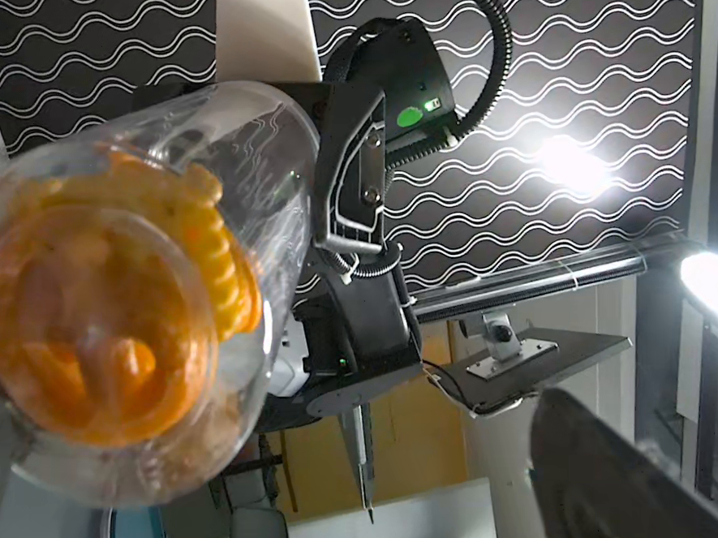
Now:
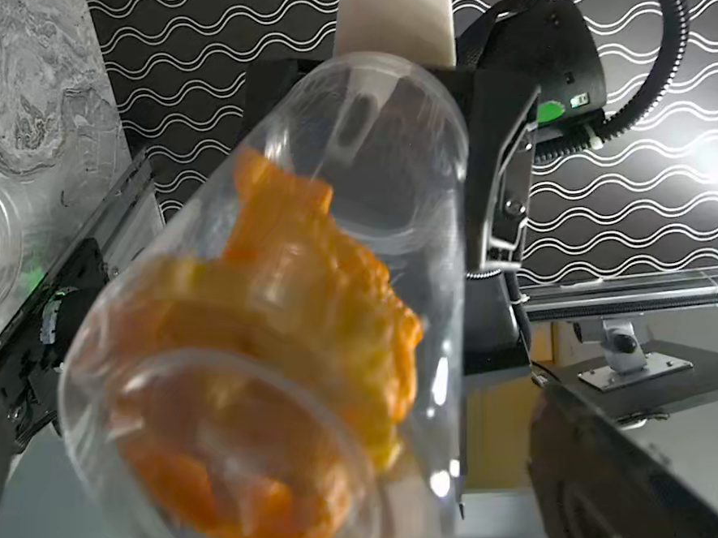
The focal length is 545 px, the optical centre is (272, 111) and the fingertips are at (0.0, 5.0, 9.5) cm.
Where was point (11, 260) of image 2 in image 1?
out of view
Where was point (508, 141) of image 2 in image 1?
[353, 137]
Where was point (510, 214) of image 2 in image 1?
[369, 202]
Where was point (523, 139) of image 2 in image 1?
[371, 136]
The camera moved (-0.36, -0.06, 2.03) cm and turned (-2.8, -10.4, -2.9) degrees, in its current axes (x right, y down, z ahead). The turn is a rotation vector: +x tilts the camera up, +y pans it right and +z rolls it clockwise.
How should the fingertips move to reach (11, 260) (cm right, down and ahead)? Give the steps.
In image 1: out of view, so can't triangulate
Estimated depth ≈ 29.9 cm
Right of the camera ≈ -14.3 cm
Down from the camera ≈ 7.7 cm
From the fingertips = (right, down, depth) - fingertips = (-14.3, 7.7, 29.9) - (0.0, 5.0, 9.5) = (-14.3, 2.7, 20.4) cm
Between the fingers? no
